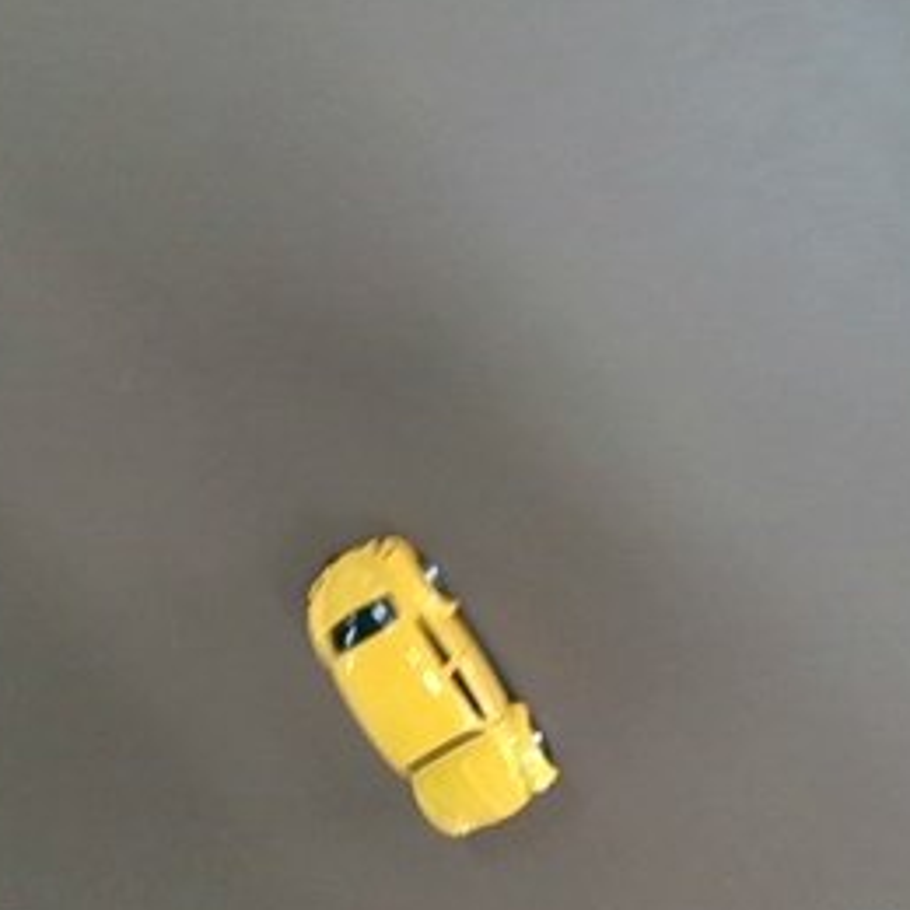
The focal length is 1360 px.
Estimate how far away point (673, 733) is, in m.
0.475
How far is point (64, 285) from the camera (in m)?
0.472
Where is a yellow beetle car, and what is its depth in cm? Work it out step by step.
Location: (442, 719)
Opposite edges: (340, 559), (510, 816)
Size in the image = √((510 - 340)² + (816 - 559)²) = 308 px
True size ≈ 10.5 cm
Distance = focal length · true size / size in the image = 1360 · 10.5 / 308 = 46.4 cm
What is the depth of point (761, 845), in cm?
47.9
